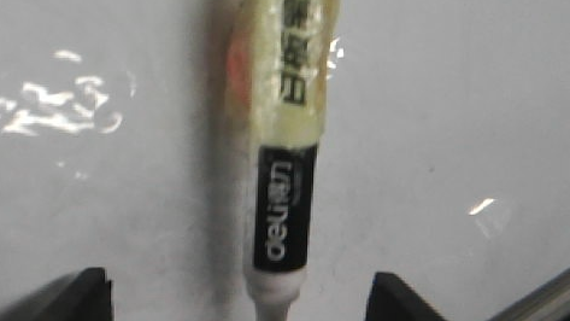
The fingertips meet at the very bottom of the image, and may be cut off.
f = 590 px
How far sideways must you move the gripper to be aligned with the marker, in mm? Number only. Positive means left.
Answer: -8
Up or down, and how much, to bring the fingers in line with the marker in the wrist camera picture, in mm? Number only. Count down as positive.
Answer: -52
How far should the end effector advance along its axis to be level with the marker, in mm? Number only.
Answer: 16
